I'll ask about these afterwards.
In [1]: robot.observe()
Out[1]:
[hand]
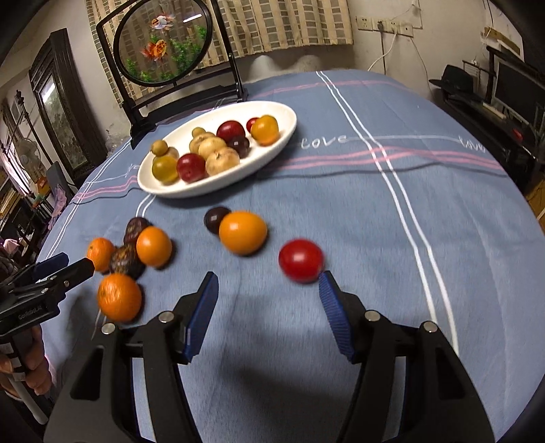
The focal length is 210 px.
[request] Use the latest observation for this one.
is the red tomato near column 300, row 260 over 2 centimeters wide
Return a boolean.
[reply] true
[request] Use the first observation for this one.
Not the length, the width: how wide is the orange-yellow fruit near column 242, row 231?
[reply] 4.0 centimeters
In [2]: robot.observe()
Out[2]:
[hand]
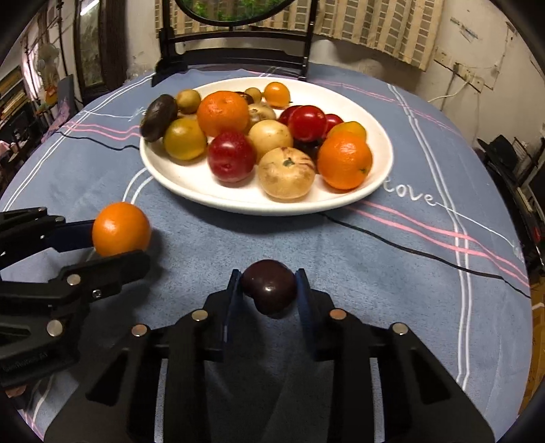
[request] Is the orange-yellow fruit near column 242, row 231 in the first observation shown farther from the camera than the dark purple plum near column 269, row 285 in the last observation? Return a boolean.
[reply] true
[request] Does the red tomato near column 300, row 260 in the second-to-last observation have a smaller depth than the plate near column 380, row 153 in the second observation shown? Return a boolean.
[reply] true
